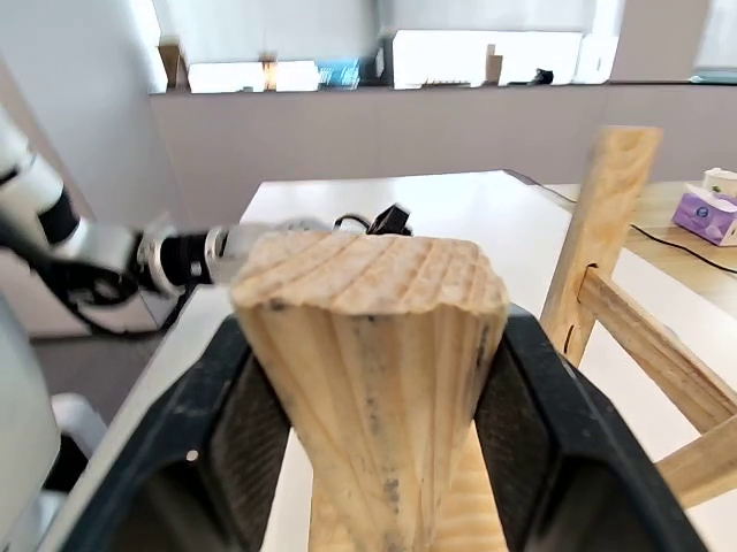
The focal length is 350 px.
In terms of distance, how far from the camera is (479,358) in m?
0.069

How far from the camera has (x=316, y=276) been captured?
6.6 cm

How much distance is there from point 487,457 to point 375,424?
0.082 feet

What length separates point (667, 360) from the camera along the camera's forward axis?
0.176 m

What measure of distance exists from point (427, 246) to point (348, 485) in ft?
0.199

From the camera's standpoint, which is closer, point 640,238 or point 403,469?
point 403,469

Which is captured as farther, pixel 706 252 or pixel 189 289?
pixel 706 252

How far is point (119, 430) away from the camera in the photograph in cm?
30.6

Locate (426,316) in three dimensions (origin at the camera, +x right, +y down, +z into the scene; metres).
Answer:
(0.009, 0.005, 0.061)

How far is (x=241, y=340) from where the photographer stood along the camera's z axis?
6.7 centimetres

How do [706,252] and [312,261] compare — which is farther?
[706,252]

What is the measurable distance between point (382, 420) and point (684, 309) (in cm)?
55.7

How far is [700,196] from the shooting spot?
68.2 centimetres

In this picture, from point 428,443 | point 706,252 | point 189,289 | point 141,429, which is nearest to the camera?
point 141,429

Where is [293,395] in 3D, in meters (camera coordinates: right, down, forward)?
(-0.017, 0.022, 0.070)

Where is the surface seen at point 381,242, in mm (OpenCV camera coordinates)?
(1, -10, 83)

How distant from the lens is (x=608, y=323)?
0.709ft

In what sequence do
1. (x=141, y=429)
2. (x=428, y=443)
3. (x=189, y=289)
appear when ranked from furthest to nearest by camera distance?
1. (x=189, y=289)
2. (x=428, y=443)
3. (x=141, y=429)

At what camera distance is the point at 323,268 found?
0.069 meters

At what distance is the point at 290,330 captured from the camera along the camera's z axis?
0.203 feet

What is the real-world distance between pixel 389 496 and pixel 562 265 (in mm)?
215

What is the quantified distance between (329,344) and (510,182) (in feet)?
3.334

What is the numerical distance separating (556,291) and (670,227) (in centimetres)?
67.6
